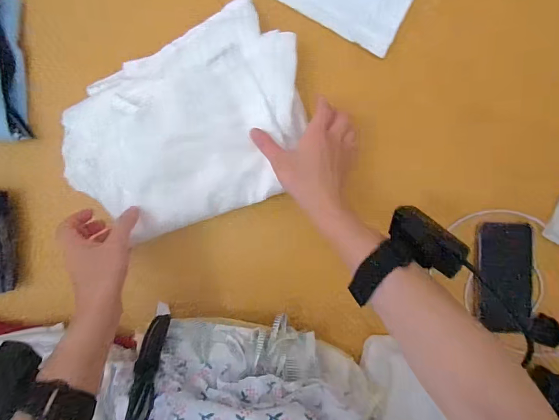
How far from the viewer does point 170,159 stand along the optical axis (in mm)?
409

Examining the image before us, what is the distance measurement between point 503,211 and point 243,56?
0.403 m

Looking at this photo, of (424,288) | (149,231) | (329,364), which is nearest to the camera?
(424,288)

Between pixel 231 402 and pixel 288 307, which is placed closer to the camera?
pixel 231 402

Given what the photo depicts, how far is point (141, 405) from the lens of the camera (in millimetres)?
436

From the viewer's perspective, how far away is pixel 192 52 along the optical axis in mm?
413

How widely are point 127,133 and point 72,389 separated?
24.2 cm

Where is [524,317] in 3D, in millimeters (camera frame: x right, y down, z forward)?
(328, 142, 519)

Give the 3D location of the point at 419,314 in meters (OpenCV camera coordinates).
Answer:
(0.107, 0.079, 0.295)

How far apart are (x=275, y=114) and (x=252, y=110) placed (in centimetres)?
2.7

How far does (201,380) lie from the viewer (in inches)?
17.04

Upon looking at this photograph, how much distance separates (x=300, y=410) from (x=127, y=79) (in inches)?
16.21

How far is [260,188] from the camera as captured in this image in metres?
0.444

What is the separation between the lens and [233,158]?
0.430m

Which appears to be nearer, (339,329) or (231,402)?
(231,402)

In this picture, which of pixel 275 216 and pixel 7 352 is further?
pixel 275 216

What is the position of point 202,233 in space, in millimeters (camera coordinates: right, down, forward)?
(-109, 31, 521)

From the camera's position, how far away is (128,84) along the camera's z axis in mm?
406

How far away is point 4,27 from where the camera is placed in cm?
43.2

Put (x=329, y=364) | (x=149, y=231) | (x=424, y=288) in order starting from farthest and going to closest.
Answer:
(x=329, y=364), (x=149, y=231), (x=424, y=288)

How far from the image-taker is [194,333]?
463mm

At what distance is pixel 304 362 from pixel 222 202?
0.217 metres

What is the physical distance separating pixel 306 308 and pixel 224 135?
0.269 metres
